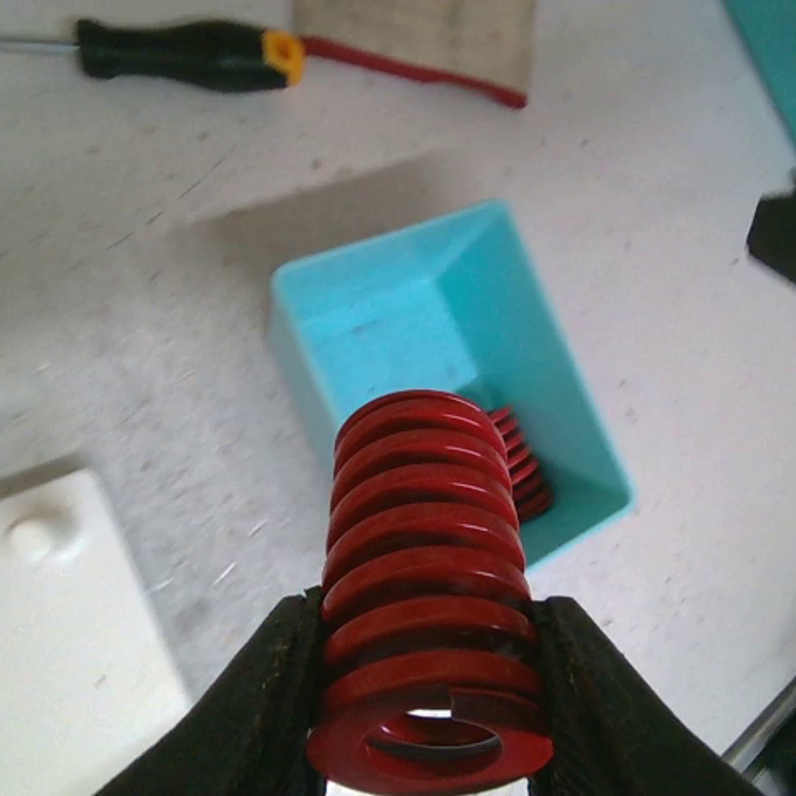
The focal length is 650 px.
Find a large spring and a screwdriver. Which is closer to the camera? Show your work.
Large spring: pixel (425, 531), depth ≈ 8.9 cm
Screwdriver: pixel (191, 55), depth ≈ 28.3 cm
Comparison: 8.9 < 28.3
Closer: large spring
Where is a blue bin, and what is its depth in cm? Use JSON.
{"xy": [390, 317], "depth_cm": 32.2}
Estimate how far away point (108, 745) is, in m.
0.237
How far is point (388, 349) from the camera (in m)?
0.318
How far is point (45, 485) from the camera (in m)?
0.256
